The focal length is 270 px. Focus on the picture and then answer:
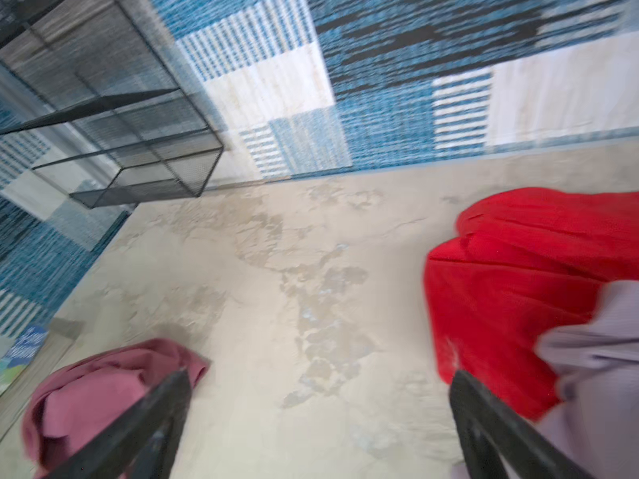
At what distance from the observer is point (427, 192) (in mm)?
388

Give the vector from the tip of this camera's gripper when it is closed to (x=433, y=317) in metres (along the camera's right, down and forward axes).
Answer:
(0.106, 0.017, 0.152)

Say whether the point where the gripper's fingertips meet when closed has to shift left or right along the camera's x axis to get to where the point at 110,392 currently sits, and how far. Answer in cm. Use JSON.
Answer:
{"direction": "left", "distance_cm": 22.2}

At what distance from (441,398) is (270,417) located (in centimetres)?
17.4

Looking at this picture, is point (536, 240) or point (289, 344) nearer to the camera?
point (536, 240)

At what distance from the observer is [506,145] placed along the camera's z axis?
1.315 feet

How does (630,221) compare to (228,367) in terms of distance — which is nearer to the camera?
(630,221)

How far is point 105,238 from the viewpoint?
0.714 metres

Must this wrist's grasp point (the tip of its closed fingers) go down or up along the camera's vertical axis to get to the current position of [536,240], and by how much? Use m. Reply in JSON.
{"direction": "up", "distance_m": 0.049}

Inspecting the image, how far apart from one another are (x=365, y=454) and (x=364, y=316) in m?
0.121

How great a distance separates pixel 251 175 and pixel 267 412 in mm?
427

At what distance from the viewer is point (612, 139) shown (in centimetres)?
34.4

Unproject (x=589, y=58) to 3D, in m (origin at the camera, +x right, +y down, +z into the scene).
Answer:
(0.307, -0.193, 0.303)

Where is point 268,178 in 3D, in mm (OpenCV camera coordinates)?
(-108, -122, 572)

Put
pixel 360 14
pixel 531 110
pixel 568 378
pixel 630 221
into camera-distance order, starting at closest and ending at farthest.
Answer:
pixel 568 378
pixel 630 221
pixel 360 14
pixel 531 110

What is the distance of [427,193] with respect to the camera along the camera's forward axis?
38.7 centimetres

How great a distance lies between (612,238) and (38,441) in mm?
558

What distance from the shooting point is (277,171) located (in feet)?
1.815

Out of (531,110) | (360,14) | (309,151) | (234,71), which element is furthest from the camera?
(309,151)

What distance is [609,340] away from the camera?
0.147 m

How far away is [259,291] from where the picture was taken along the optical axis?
39.4 centimetres

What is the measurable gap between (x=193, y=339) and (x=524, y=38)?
549 millimetres

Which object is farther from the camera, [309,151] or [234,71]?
[309,151]

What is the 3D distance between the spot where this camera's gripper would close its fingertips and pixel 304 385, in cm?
22.5

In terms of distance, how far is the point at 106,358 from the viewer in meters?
0.320

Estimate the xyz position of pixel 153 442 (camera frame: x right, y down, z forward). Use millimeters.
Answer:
(-49, 56, 81)

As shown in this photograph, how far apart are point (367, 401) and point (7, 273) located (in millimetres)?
740
